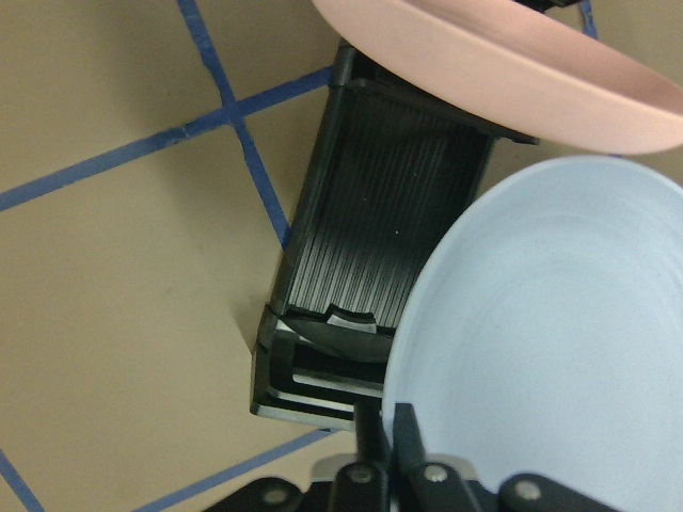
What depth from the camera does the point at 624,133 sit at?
171mm

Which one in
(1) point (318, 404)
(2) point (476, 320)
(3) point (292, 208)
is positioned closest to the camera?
(2) point (476, 320)

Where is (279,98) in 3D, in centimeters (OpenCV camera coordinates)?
(-4.6, -10.7, 33.8)

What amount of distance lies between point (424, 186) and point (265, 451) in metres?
0.25

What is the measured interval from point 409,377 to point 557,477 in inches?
3.56

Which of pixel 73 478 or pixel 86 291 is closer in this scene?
pixel 86 291

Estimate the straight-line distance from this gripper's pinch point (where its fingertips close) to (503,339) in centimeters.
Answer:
7.1

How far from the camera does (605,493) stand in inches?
8.35

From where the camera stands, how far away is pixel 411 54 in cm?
16.2

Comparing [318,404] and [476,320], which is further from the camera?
[318,404]

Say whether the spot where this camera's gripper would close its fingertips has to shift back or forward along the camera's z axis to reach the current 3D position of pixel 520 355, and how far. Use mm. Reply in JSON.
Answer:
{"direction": "forward", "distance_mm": 43}

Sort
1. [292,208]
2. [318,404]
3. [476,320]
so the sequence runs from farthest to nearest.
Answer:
[292,208] > [318,404] > [476,320]

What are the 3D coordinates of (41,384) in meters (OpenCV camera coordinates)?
(-0.220, 0.094, 0.355)

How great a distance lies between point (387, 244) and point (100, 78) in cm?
21.9

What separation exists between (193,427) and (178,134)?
221 millimetres

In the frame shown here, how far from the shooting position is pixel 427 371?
0.18 m

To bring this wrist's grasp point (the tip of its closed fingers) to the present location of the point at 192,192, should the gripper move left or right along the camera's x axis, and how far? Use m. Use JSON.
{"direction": "left", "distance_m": 0.118}

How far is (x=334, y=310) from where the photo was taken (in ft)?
1.17

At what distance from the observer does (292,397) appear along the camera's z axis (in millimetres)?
328

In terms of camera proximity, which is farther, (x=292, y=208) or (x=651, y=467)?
(x=292, y=208)

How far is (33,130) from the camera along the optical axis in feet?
1.04

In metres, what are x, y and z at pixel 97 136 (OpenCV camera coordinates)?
(-0.164, -0.079, 0.325)

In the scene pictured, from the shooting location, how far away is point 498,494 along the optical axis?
108 mm

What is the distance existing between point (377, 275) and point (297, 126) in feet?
0.39

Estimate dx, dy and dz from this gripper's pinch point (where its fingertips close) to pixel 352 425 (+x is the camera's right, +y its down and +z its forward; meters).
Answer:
(-0.008, 0.055, 0.170)

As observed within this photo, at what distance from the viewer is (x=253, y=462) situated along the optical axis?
0.40 meters

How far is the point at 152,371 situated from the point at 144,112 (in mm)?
186
